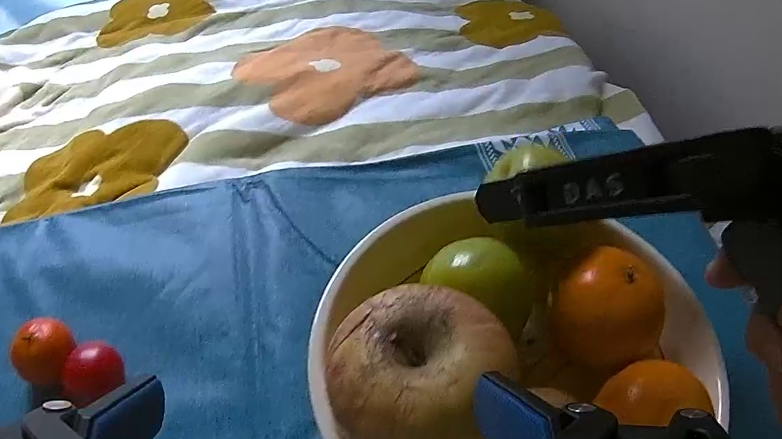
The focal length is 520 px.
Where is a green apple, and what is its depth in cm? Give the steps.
Location: (479, 271)
Edges: (439, 249), (533, 306)
Apparent span = √((533 - 439)² + (306 - 249)²) = 110 px
Real span ≈ 4.8 cm
Distance from the camera = focal length · real span / apparent span = 520 · 4.8 / 110 = 22.7 cm
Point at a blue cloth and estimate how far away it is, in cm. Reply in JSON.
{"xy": [203, 281], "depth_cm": 28.0}
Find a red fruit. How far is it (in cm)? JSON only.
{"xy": [93, 371], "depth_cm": 22.2}
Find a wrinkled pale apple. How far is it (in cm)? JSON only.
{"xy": [403, 371], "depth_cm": 16.8}
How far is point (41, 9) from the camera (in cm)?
124.3
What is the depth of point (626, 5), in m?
0.80
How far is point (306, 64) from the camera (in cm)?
78.0
